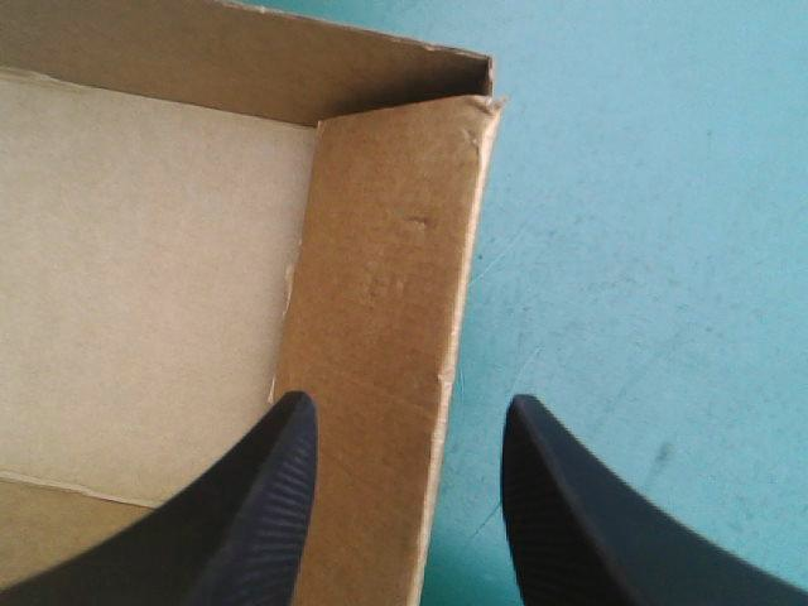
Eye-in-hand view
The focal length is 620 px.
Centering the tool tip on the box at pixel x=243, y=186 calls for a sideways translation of 0.07 meters left.
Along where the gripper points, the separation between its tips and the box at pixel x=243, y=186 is 0.17 meters.
